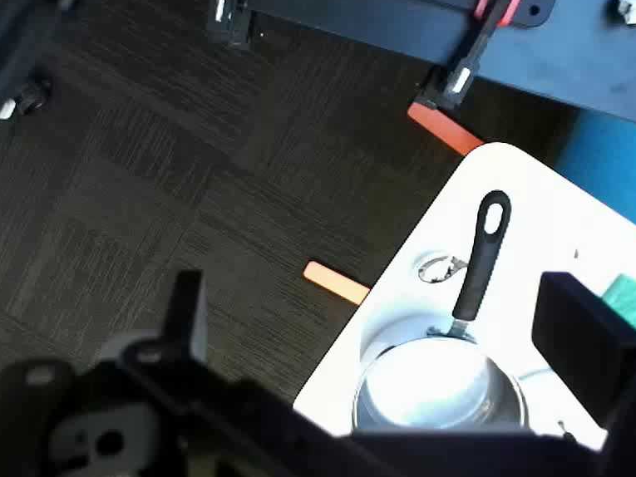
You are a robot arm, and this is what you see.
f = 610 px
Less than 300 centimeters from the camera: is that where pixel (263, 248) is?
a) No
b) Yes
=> b
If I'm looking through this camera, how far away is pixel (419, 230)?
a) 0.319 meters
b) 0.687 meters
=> b
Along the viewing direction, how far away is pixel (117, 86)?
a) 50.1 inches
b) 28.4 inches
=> a
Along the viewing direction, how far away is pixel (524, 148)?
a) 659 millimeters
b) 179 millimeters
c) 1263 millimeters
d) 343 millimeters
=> c
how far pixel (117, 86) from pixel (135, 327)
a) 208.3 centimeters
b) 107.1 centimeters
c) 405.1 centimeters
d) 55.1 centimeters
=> d
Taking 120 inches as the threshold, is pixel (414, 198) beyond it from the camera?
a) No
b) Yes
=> a
